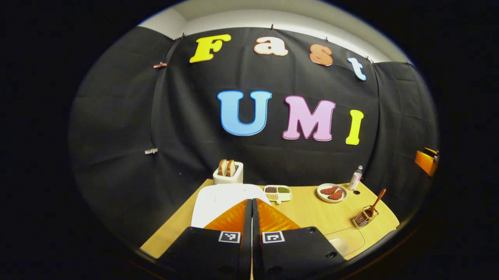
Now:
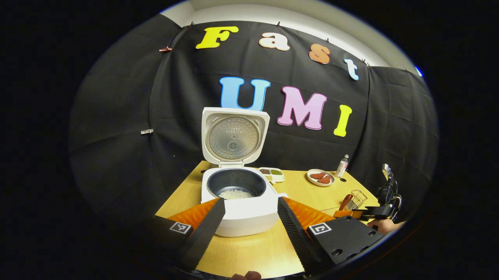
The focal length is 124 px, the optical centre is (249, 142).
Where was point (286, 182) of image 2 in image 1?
[293, 201]
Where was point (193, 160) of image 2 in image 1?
[199, 177]
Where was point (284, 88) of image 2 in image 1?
[287, 98]
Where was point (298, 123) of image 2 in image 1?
[306, 136]
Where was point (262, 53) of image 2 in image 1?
[259, 61]
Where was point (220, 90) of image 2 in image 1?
[219, 106]
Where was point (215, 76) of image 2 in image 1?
[213, 91]
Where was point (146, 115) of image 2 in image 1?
[149, 135]
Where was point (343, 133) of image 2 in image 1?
[356, 142]
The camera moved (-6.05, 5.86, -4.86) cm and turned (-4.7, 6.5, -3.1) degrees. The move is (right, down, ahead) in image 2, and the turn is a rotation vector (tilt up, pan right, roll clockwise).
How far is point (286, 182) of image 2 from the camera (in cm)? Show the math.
Same point in image 1: (293, 201)
Lens distortion: too large to triangulate
Estimated depth: about 65.5 cm
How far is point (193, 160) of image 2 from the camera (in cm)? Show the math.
Same point in image 1: (199, 177)
Lens distortion: too large to triangulate
Estimated depth: about 83.6 cm
